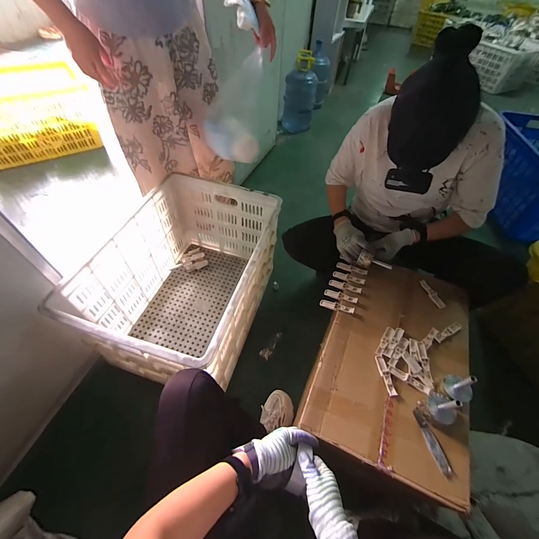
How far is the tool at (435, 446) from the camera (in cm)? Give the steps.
Edges: (415, 407), (450, 477)
Physical size parallel to the image plane ≈ 17.1 cm
Apparent size = √((450 - 415)² + (477 - 407)²) = 78 px
Focal length ≈ 260 px
Depth = focal length · physical size / apparent size = 260 · 17.1 / 78 = 57.0 cm
